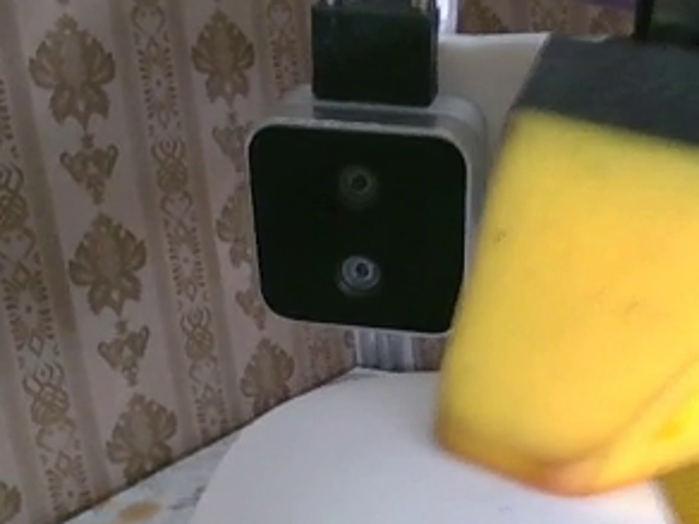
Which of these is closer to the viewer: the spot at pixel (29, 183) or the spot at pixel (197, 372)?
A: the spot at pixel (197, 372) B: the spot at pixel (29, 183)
B
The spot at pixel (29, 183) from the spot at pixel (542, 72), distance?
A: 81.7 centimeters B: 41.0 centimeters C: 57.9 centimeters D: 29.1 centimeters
C
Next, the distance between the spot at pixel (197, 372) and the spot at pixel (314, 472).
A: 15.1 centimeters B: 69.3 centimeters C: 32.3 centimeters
B
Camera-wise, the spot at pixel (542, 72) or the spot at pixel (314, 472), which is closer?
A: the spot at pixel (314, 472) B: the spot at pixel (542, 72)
A
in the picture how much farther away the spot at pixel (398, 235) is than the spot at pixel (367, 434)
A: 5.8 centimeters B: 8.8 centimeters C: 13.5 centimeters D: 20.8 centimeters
B
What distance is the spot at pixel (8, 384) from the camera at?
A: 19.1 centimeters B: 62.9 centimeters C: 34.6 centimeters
B
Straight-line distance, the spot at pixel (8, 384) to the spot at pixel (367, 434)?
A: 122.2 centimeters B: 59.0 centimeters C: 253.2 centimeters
B
